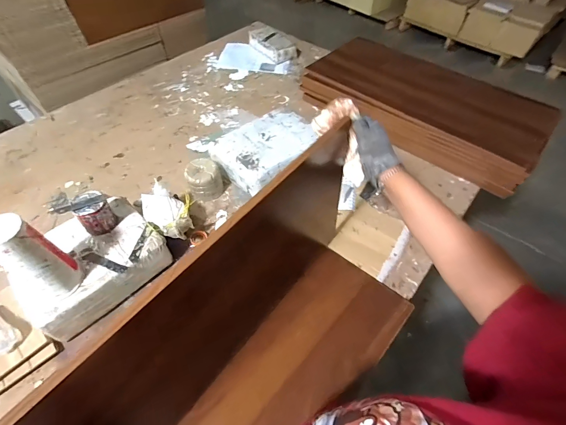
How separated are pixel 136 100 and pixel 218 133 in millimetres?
361

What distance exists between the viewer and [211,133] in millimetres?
1036

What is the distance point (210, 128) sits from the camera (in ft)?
3.467

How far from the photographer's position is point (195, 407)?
0.514m

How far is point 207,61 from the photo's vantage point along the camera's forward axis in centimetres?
132.7

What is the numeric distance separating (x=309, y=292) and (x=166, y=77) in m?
1.064

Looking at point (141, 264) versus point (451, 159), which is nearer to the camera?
point (141, 264)

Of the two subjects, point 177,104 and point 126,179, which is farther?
point 177,104

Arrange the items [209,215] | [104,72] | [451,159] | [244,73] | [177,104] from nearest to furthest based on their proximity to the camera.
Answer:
[209,215] < [451,159] < [177,104] < [244,73] < [104,72]

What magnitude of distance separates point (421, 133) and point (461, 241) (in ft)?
2.042

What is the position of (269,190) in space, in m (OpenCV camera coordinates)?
(-0.017, -0.028, 0.389)

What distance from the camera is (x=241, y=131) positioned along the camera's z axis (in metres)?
0.884

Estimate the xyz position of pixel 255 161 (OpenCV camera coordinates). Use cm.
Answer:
(-7.2, -13.3, 80.3)

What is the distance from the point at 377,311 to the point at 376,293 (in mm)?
40

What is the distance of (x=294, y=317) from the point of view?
23.83 inches

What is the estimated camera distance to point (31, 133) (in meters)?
0.998

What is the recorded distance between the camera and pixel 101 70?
1.722m

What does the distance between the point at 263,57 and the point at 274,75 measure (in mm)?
160

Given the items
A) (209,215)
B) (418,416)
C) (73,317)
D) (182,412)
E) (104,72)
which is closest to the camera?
(418,416)

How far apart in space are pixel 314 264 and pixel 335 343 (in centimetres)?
17.3

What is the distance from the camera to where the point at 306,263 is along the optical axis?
66.9 centimetres

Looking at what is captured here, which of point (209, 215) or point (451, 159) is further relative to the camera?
point (451, 159)

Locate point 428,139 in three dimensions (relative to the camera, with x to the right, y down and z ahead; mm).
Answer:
(439, -221, 920)
